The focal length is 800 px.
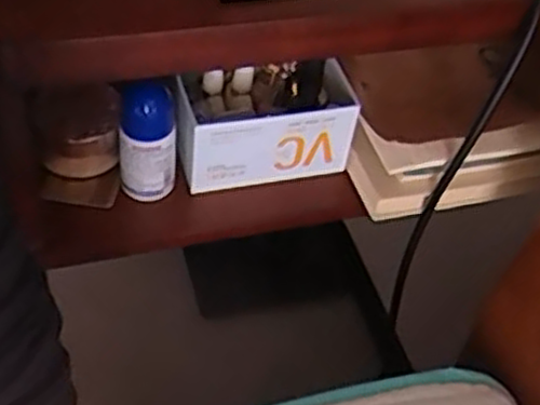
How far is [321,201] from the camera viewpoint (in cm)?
63.9

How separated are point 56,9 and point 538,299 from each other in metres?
0.368

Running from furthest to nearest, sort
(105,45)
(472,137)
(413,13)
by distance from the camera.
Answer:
(472,137) > (413,13) > (105,45)

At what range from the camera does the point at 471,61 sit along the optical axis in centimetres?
66.2

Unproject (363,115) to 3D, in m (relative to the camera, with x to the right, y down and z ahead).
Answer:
(0.070, -0.066, 0.598)

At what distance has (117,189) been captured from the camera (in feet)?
1.975

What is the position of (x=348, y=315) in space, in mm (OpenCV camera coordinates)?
(125, 179, 1308)

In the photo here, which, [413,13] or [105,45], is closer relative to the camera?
[105,45]

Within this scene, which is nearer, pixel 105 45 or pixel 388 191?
pixel 105 45

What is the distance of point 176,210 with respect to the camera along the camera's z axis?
61.7 centimetres

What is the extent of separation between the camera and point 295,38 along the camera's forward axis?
473 millimetres

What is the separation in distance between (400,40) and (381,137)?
9.7 cm

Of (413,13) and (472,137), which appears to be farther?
(472,137)

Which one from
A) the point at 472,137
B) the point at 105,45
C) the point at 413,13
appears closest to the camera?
the point at 105,45

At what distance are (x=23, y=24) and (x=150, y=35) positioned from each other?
69mm

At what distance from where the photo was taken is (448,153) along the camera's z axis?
1.925 feet

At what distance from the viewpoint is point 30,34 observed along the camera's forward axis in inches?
16.56

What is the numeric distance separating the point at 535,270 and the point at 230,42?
27.4 centimetres

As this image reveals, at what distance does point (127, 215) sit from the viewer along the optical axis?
1.999 feet

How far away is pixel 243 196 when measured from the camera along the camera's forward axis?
2.048ft

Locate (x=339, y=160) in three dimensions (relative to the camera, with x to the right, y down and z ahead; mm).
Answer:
(54, -33, 626)

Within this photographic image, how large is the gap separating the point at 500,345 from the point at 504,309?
0.084 ft
